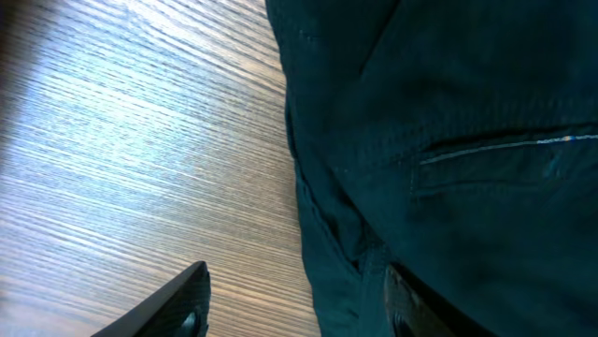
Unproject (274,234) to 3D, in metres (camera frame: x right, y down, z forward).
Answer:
(-0.014, 0.036, 0.170)

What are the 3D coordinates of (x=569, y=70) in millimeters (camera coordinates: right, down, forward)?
(97, -36, 108)

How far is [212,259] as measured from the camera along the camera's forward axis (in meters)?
0.184

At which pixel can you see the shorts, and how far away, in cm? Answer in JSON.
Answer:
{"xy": [448, 140], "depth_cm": 12.7}

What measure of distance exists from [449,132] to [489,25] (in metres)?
0.041

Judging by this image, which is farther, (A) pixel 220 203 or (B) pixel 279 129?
(A) pixel 220 203

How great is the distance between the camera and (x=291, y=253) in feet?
0.587

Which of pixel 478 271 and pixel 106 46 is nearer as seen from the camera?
pixel 106 46

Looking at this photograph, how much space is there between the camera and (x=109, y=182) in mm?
151

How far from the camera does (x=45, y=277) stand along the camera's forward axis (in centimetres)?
20.0

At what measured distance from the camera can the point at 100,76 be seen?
0.119m

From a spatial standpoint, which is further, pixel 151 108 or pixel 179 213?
pixel 179 213

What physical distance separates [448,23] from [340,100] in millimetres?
44

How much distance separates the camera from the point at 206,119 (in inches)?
5.09

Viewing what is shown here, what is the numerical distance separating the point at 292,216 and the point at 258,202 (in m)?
0.020

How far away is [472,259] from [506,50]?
0.353 ft

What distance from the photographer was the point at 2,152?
0.464 feet

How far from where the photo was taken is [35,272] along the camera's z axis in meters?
0.197
